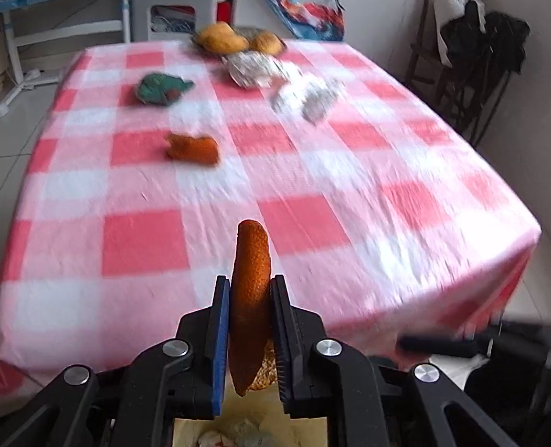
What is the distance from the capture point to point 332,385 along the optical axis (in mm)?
72

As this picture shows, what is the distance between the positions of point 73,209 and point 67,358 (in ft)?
0.370

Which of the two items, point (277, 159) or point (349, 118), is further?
point (349, 118)

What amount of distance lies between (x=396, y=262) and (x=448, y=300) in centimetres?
6.7

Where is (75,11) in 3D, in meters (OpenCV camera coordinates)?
(-0.905, -0.976, 1.039)

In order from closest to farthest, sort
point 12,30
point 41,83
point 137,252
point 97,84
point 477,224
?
point 137,252 < point 477,224 < point 97,84 < point 12,30 < point 41,83

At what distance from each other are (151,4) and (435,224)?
1.268m

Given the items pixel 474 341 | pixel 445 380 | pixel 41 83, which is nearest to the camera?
pixel 445 380

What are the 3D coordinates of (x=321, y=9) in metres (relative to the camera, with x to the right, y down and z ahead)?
(0.210, -0.871, 1.113)

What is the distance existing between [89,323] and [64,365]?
29mm

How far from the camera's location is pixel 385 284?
0.206 metres

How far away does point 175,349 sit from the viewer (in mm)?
76

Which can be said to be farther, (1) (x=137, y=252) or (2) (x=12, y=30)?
(2) (x=12, y=30)

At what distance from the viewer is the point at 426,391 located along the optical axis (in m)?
0.062

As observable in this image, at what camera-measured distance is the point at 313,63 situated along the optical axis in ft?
1.506

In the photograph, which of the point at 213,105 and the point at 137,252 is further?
the point at 213,105

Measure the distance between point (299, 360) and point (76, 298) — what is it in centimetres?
14.5

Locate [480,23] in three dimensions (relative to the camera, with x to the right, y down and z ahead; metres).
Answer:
(0.817, -0.739, 0.878)

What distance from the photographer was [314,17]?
112.3 centimetres

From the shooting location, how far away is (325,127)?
1.088 feet

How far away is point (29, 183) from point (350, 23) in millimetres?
1436

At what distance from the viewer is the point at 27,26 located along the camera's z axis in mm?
981

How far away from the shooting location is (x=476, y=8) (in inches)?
34.08
